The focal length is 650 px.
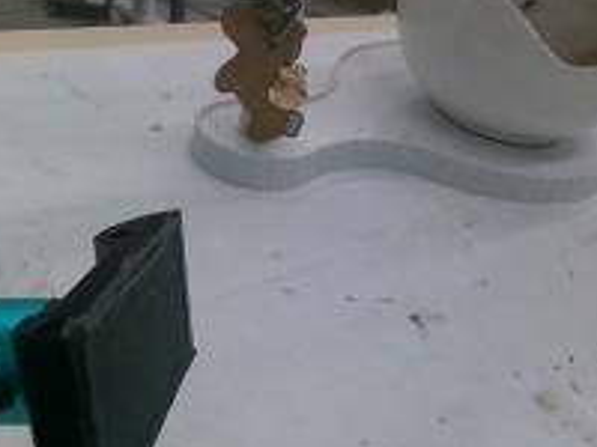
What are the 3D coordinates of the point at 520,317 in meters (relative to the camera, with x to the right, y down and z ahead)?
(0.086, 0.036, 0.243)

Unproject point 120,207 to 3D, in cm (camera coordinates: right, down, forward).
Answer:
(-6.8, -0.6, 25.8)

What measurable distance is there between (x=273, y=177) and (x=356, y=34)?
22.6 centimetres

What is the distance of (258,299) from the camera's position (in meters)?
0.228

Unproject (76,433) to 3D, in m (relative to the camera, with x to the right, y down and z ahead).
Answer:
(-0.025, 0.023, 0.073)

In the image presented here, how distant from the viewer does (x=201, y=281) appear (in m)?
0.231

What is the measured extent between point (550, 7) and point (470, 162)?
87 mm

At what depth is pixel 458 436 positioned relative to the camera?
191 millimetres

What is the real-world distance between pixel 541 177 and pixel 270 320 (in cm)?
16.9

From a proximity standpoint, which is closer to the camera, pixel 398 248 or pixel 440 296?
pixel 440 296

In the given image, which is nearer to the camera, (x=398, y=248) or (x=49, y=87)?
(x=398, y=248)

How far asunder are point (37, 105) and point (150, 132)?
54mm

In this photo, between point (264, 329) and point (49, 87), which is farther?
point (49, 87)

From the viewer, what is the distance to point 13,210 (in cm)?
24.6

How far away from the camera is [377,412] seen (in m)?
0.194

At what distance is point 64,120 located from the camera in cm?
30.6

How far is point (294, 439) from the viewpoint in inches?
7.16

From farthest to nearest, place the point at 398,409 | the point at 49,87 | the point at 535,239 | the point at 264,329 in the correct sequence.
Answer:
the point at 49,87, the point at 535,239, the point at 264,329, the point at 398,409

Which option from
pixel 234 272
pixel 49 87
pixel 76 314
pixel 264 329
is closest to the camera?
pixel 76 314

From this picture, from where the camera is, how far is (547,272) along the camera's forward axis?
0.884ft

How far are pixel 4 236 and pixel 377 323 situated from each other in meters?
0.134

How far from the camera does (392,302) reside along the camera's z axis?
23.7 centimetres

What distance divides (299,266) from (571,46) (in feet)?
0.677
